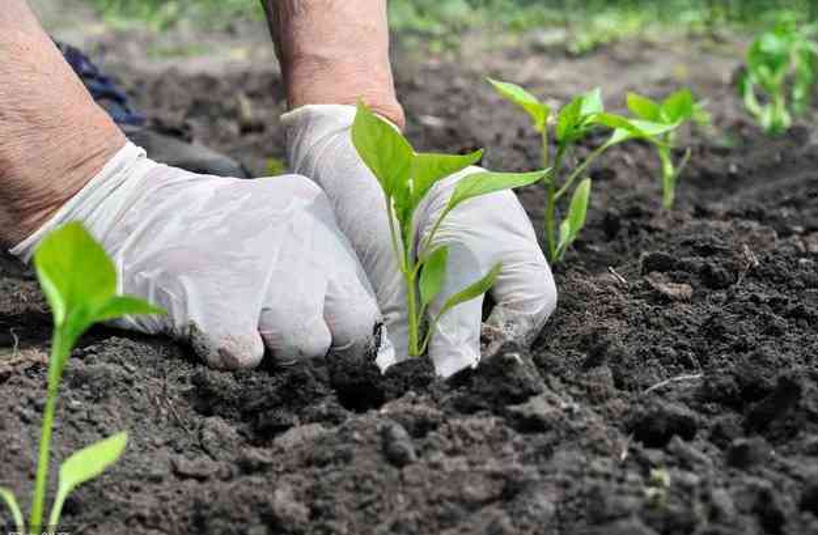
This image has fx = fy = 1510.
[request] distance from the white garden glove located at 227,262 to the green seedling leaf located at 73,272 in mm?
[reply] Just about 190 millimetres.
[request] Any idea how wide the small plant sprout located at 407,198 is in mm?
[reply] Something like 69 millimetres.
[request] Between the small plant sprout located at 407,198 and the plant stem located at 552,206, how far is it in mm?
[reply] About 188 millimetres.
